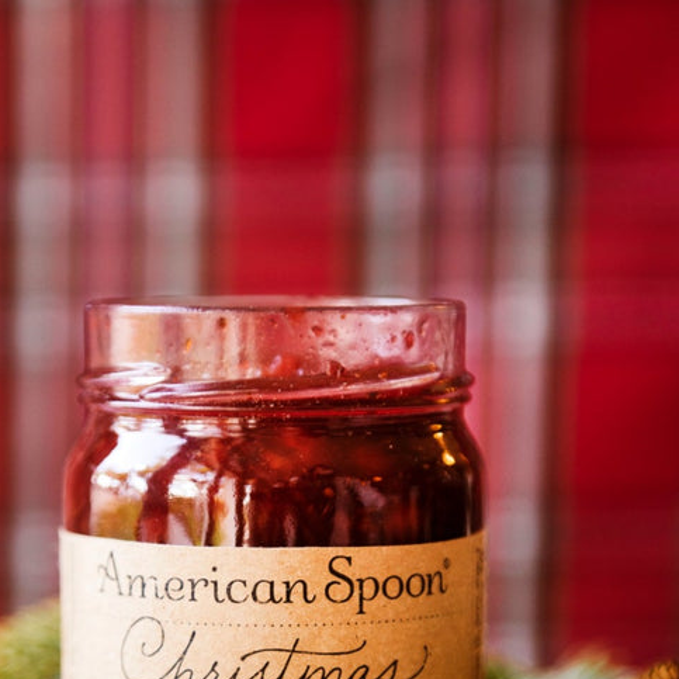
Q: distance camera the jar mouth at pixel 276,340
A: 42.6 cm
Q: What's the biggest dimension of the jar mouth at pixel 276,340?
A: 6.8 cm
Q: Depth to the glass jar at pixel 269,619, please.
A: 42.0 cm
